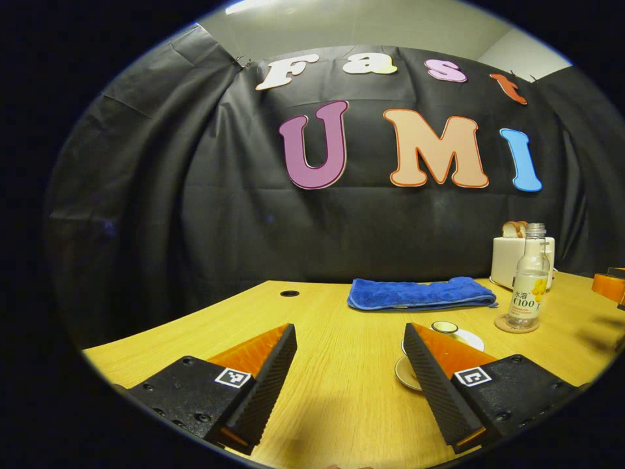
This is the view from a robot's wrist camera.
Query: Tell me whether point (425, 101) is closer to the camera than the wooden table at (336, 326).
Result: no
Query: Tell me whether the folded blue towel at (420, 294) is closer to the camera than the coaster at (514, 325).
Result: no
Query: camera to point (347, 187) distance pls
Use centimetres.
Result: Close to 61.1 centimetres.
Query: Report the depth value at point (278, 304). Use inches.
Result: 17.8 inches.
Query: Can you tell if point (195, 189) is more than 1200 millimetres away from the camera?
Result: no
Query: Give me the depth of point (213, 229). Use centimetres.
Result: Roughly 65.4 centimetres.
